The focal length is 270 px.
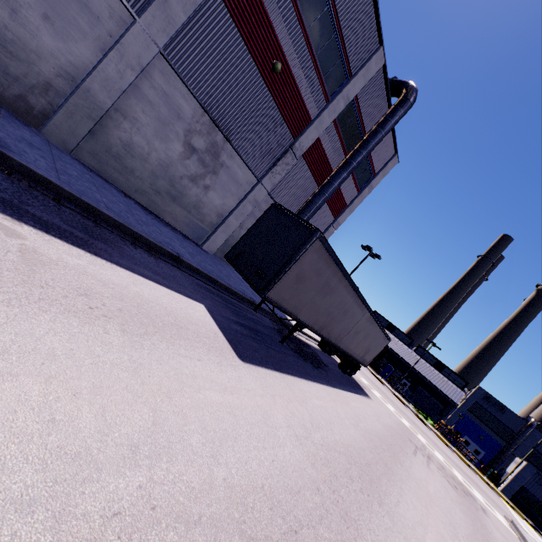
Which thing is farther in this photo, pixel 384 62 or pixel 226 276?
pixel 384 62

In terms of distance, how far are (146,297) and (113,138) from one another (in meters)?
8.10

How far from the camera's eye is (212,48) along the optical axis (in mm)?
10586

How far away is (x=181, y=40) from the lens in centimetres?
988

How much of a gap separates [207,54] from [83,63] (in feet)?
14.5

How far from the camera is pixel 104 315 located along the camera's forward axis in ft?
13.2

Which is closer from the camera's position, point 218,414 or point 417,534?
point 218,414

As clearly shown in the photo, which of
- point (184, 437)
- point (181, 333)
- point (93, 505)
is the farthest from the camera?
point (181, 333)

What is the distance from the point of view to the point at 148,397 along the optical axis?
3.34 meters

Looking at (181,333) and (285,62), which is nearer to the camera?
(181,333)

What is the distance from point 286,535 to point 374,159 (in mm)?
21946

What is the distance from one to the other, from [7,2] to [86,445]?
1148 cm

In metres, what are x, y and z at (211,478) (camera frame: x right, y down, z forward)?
(-0.67, 2.33, 3.04)

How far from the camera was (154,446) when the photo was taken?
9.30 ft

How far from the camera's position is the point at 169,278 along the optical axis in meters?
7.65

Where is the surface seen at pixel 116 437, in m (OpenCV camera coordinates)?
(-1.49, 1.60, 2.61)

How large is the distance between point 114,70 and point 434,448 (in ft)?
100

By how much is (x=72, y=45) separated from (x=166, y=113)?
10.6ft

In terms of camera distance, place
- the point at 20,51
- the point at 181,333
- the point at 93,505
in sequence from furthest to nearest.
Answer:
the point at 20,51 > the point at 181,333 > the point at 93,505

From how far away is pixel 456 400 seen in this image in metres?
47.3

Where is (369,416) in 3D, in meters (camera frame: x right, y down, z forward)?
(4.66, 6.87, 12.81)

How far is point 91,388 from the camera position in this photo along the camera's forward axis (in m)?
2.85

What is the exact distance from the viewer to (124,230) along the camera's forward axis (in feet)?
25.5
